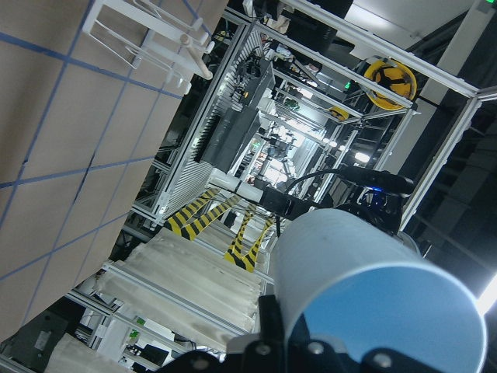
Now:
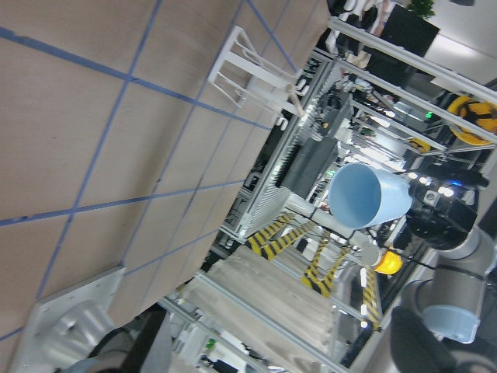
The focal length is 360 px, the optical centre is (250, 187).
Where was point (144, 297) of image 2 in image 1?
[31, 302]
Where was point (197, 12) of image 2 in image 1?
out of view
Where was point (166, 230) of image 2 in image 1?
[51, 221]
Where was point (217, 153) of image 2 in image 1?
[111, 125]
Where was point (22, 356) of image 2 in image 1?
out of view
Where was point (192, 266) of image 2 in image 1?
[98, 258]
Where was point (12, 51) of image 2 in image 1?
out of view
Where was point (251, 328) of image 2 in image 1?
[176, 310]
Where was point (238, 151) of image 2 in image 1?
[141, 123]
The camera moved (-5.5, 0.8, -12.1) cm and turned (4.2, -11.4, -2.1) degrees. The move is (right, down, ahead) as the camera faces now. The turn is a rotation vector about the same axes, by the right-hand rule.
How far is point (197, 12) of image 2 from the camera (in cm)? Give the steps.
Match in image 1: out of view, so can't triangulate
Depth ~ 61.0 cm
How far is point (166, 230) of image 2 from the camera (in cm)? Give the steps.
Match in image 1: (51, 221)
Lens distortion: small
Corrected for the turn = (51, 221) rotated by (-4.2, 11.4, 2.1) degrees = (134, 238)
Disparity in x = 134 - 166 = -32 px
Pixels from centre = 134 - 250 = -116 px
Depth = (focal length * move right - pixels from centre * move ahead) / disparity = (360 * (-5.5) - (-116) * (-12.1)) / (-32) = (-1980 - 1403.6) / (-32) = -3383.6 / (-32) = 105.7 cm
